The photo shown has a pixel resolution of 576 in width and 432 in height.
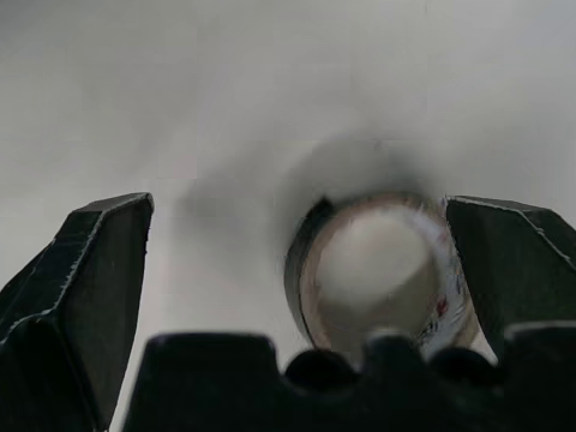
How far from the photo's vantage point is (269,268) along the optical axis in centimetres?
11.5

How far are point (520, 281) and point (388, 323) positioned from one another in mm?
52

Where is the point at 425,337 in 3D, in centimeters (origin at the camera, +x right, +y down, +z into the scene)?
(3.5, 3.1, 12.3)

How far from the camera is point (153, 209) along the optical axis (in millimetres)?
109

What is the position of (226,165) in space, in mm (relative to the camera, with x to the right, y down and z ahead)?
(-15, -13, 114)

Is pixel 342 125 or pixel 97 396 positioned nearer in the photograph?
pixel 97 396

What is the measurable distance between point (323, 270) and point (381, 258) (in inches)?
0.62

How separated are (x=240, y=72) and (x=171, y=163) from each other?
2.8 centimetres

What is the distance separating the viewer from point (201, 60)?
0.112 m

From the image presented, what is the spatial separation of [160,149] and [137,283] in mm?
33

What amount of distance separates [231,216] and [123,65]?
0.044m

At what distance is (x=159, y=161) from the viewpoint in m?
0.111

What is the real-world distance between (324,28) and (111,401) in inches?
3.76

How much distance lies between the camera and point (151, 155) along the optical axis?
0.110 meters

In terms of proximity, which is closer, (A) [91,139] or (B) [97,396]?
(B) [97,396]

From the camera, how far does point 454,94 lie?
0.124 meters

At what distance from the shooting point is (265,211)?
4.55 inches

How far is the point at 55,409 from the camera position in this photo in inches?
2.43

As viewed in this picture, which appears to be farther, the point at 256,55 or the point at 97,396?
the point at 256,55

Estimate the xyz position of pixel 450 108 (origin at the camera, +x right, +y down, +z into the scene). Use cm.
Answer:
(4.2, -2.8, 12.3)

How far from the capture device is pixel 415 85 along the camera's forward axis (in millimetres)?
122
